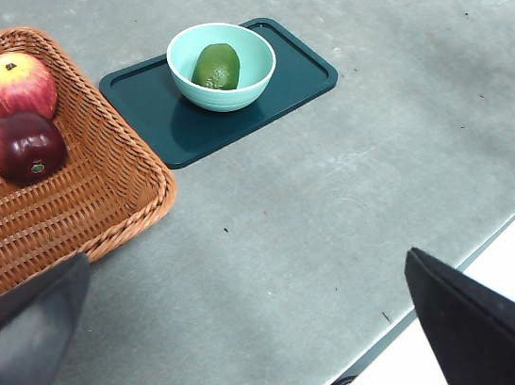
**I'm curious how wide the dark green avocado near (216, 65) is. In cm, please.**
Approximately 4.9 centimeters.

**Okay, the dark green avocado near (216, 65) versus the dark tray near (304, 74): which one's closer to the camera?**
The dark green avocado.

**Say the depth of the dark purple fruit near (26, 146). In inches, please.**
Approximately 14.5 inches.

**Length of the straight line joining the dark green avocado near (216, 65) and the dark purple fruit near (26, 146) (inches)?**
Approximately 8.2 inches.

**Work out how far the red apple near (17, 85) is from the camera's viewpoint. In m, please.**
Approximately 0.395 meters.

